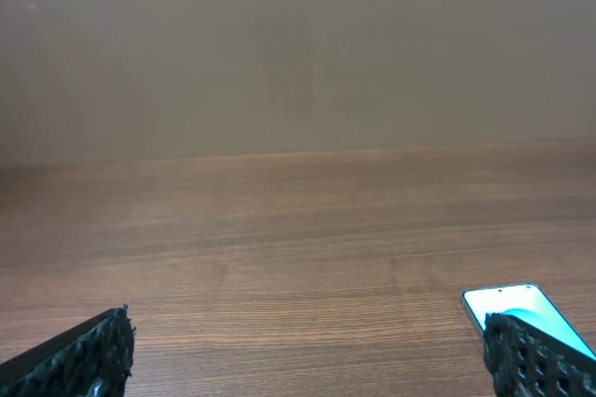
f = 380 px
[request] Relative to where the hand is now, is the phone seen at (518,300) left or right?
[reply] Right
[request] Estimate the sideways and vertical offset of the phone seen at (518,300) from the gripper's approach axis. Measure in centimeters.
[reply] 17.1 cm right, then 14.4 cm down
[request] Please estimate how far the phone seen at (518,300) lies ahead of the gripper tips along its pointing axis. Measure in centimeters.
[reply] About 17.5 cm
